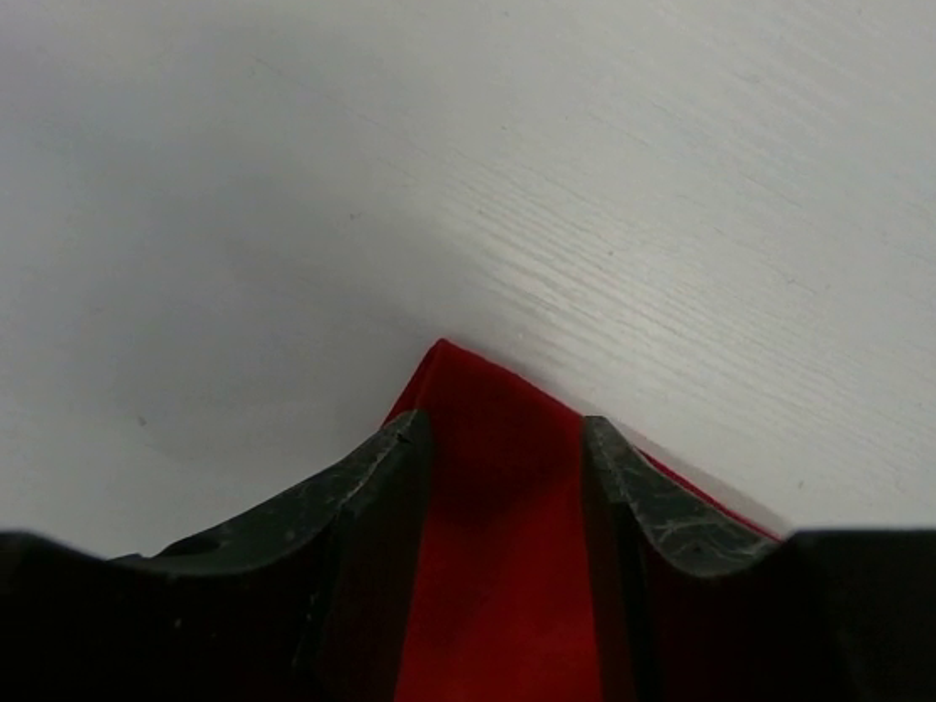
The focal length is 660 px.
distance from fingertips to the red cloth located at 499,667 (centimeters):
7.3
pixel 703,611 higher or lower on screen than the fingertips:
lower
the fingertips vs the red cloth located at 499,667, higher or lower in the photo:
higher
